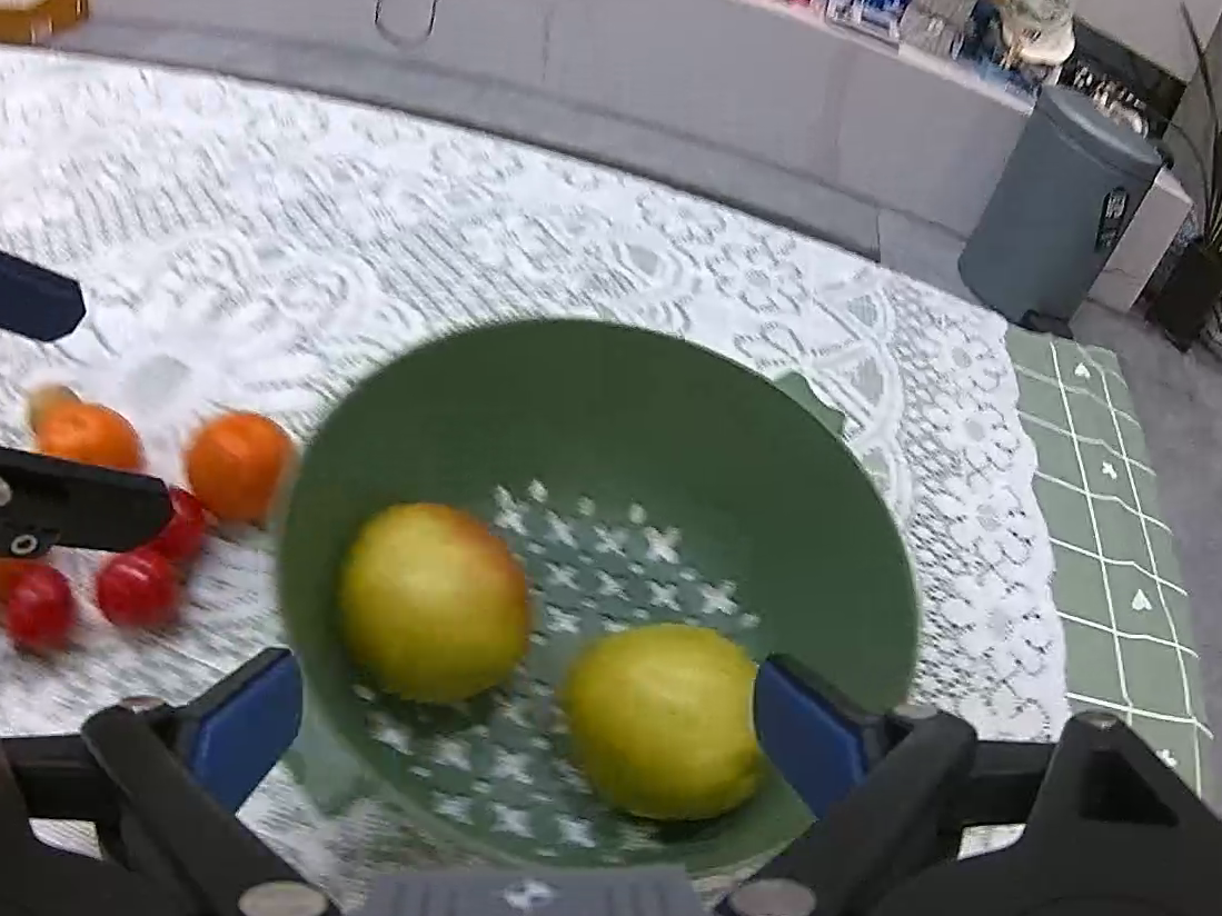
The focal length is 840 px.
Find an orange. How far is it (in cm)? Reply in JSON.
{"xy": [237, 457], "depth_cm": 29.6}
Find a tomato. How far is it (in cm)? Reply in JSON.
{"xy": [138, 583], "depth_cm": 26.6}
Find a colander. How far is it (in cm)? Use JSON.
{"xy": [656, 483], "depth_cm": 32.9}
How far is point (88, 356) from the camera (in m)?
0.364
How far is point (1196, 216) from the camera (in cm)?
130.0
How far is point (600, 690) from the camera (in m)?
0.243
